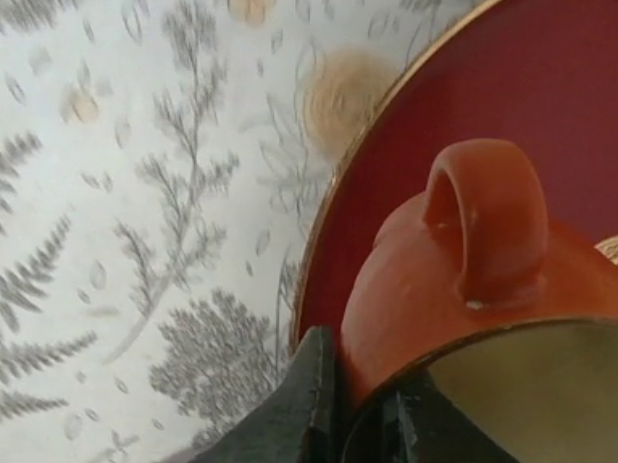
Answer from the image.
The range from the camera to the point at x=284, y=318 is 272mm.
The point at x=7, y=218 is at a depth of 244mm.
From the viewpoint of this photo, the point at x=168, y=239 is 256mm away.
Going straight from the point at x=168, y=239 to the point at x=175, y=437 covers 80mm.
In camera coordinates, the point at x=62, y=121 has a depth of 240mm.
